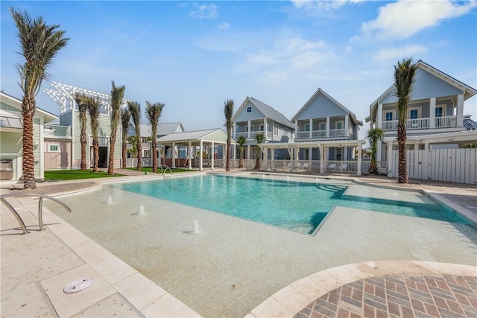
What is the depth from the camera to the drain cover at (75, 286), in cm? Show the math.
Edge pixels: (63, 291), (91, 280)
True span parallel to the image plane ≈ 37.9 cm
Span in the image = √((91 - 63)² + (291 - 280)²) = 30 px
Focal length ≈ 210 px
Distance from the camera = focal length · true span / span in the image = 210 · 37.9 / 30 = 265.3 cm
